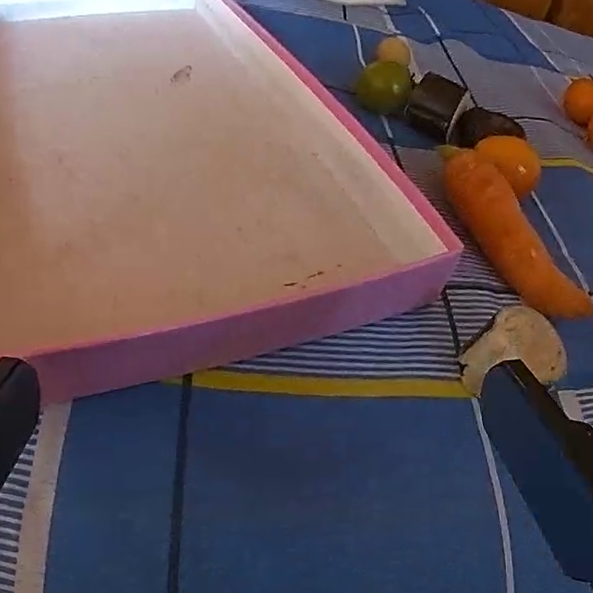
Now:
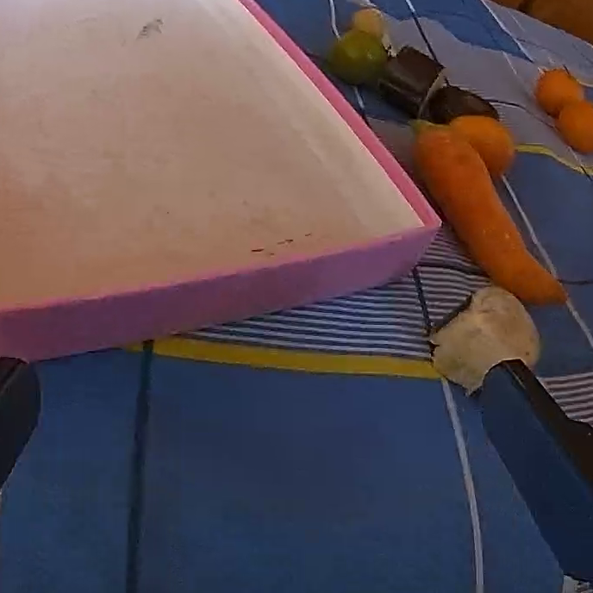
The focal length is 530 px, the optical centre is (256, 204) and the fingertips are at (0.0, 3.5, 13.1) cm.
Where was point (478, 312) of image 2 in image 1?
[502, 330]
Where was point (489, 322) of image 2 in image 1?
[513, 340]
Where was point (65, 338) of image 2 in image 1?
[108, 374]
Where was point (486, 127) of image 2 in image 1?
[511, 146]
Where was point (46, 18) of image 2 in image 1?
[78, 71]
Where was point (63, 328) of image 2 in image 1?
[106, 365]
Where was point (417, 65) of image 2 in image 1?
[441, 90]
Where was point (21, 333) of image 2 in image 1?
[66, 370]
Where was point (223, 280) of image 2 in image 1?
[257, 314]
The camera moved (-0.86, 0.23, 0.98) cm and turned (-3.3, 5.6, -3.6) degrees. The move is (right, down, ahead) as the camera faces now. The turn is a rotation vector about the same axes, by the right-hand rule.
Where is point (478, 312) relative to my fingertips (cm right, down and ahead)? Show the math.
In image 1: (502, 330)
Lens distortion: too large to triangulate
Depth: about 15.3 cm
Right of the camera: about 6.9 cm
Down from the camera: about 3.4 cm
From the fingertips = (right, down, depth) - fingertips = (6.9, 3.4, 15.3) - (0.0, 3.5, 13.1) = (6.9, -0.1, 2.2) cm
Between the fingers? no
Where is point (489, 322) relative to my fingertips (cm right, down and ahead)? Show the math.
In image 1: (513, 340)
Lens distortion: too large to triangulate
Depth: about 15.1 cm
Right of the camera: about 7.2 cm
Down from the camera: about 3.7 cm
From the fingertips = (right, down, depth) - fingertips = (7.2, 3.7, 15.1) - (0.0, 3.5, 13.1) = (7.2, 0.2, 2.0) cm
Between the fingers? no
